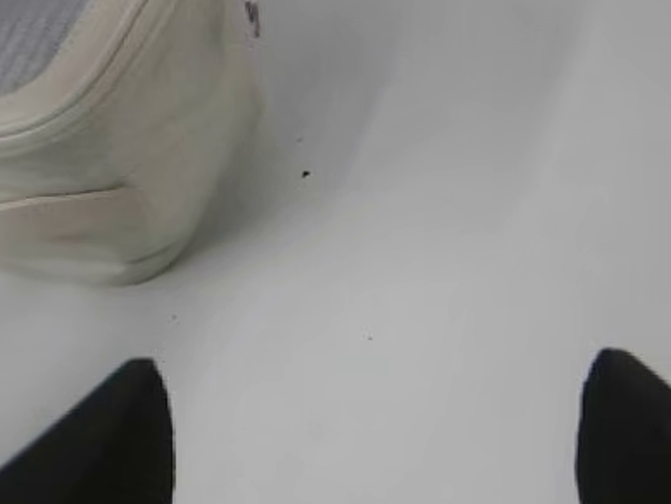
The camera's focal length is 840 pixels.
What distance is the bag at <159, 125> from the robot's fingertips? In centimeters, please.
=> 20.2 cm.
